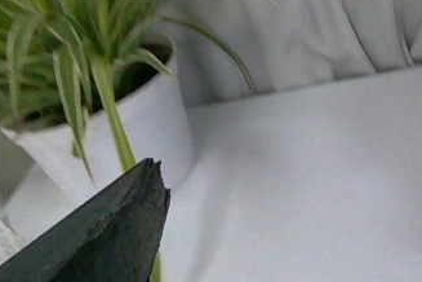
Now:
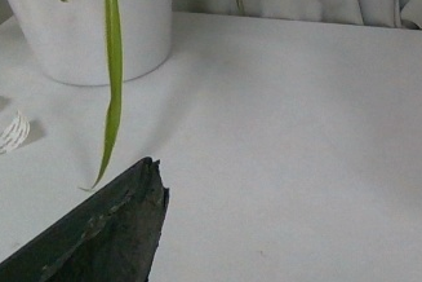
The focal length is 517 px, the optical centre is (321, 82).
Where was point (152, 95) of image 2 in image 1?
[188, 207]
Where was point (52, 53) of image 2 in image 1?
[83, 194]
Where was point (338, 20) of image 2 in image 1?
[351, 74]
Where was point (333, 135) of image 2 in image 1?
[374, 206]
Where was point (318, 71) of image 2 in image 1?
[343, 138]
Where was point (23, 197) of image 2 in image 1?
out of view
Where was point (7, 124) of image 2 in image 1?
hidden
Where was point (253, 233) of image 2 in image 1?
out of view
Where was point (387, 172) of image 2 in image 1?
out of view
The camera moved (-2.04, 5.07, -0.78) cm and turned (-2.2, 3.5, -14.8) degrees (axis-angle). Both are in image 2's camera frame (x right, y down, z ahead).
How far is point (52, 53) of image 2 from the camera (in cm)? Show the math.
In image 1: (83, 194)
Lens distortion: small
Corrected for the turn = (83, 194) rotated by (2.2, -3.5, 14.8) degrees = (26, 107)
Disparity in y = 107 - 53 = 54 px
Pixels from centre = 107 - 82 = 25 px
Depth = (focal length * move down - pixels from centre * move ahead) / disparity = (517 * 5.07 - 25 * (-0.78)) / 54 = (2621.19 - (-19.5)) / 54 = 2640.69 / 54 = 48.9 cm
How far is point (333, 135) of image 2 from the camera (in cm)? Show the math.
In image 1: (374, 206)
Lens distortion: small
Corrected for the turn = (374, 206) rotated by (2.2, -3.5, 14.8) degrees = (312, 190)
Disparity in y = 190 - 135 = 55 px
Pixels from centre = 190 - 82 = 108 px
Depth = (focal length * move down - pixels from centre * move ahead) / disparity = (517 * 5.07 - 108 * (-0.78)) / 55 = (2621.19 - (-84.24)) / 55 = 2705.43 / 55 = 49.2 cm
